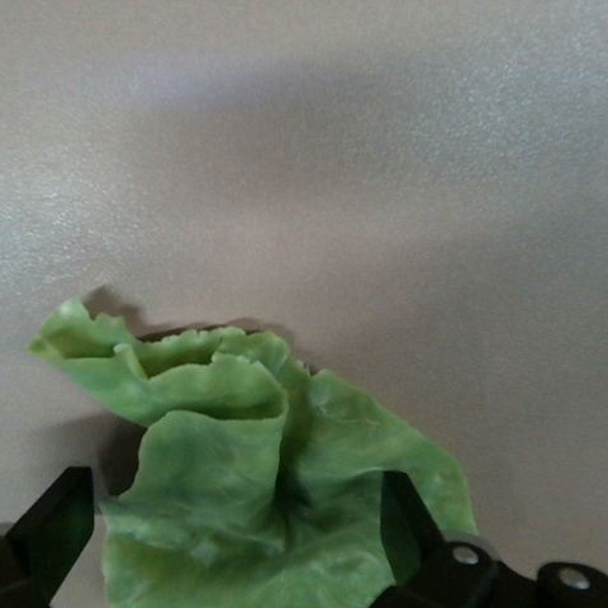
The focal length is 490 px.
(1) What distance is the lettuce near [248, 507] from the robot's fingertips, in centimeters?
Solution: Around 3 cm, I'd say.
